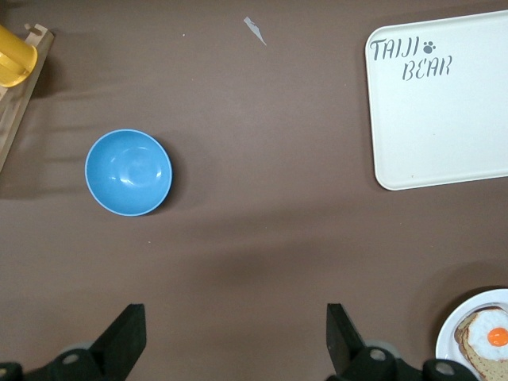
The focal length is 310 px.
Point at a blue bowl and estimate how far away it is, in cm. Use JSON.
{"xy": [128, 166], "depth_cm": 51.2}
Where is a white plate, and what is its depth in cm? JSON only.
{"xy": [438, 75], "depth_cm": 50.2}
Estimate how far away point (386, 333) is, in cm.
56.0
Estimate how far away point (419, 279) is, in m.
0.547
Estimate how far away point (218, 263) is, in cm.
54.3
